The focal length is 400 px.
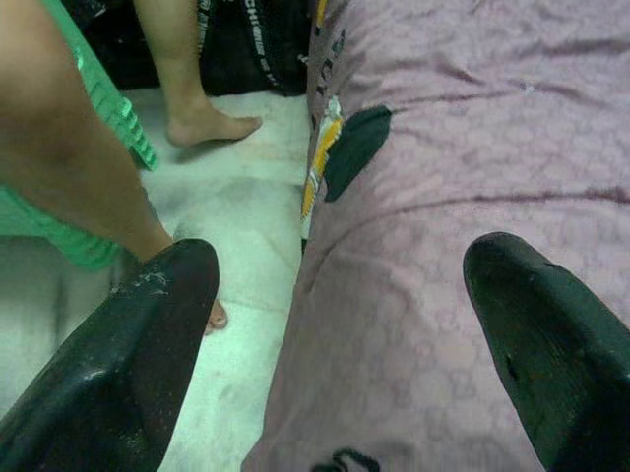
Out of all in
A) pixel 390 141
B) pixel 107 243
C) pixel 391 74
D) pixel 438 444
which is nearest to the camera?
pixel 438 444

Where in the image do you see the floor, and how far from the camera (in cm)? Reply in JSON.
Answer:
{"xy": [246, 206], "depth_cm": 84.3}

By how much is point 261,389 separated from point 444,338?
490 mm

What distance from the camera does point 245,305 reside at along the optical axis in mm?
725

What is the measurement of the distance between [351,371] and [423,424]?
6.2 cm

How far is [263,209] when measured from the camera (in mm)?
838

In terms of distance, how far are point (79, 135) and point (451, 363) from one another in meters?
0.381

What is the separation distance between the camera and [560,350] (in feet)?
0.210

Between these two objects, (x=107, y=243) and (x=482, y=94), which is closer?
(x=482, y=94)

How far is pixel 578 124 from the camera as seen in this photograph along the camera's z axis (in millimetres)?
332

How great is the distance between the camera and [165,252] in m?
0.088

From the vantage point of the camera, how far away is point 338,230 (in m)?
0.345

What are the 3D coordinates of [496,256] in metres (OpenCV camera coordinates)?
(0.040, 0.005, 0.088)

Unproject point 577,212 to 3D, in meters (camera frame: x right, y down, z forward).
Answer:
(0.176, -0.015, 0.268)

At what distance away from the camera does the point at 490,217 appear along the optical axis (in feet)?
0.889

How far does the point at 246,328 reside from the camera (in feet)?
2.305

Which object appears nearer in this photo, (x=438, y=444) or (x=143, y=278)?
(x=143, y=278)
